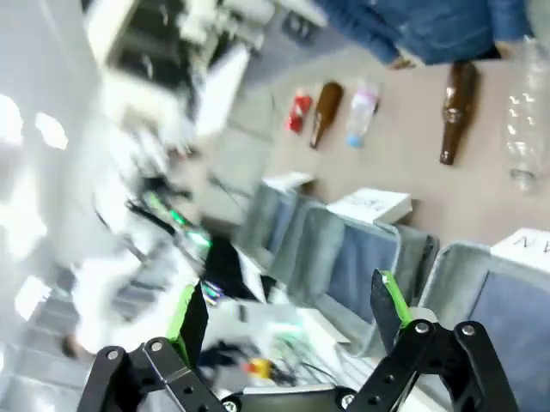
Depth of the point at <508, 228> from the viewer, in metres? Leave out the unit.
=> 0.354
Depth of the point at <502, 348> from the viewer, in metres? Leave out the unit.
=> 0.308
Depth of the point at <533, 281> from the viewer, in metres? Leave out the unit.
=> 0.295
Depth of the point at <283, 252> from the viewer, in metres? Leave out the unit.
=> 0.794
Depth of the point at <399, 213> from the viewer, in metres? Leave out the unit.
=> 0.527
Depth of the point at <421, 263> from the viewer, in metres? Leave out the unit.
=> 0.471
